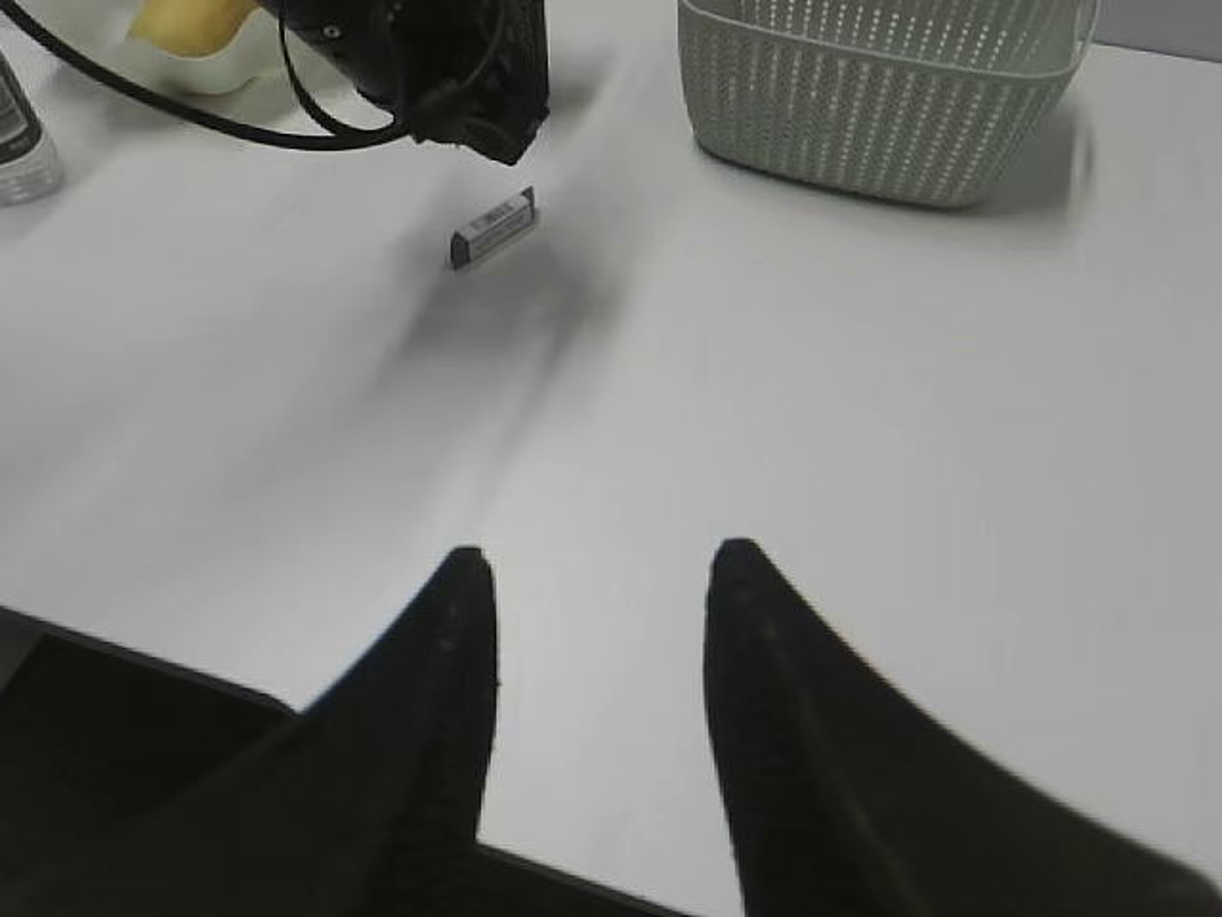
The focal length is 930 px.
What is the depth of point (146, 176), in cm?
51.7
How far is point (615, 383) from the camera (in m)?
0.429
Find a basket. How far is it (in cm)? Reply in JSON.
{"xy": [902, 100], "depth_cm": 45.2}
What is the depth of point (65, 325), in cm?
45.1
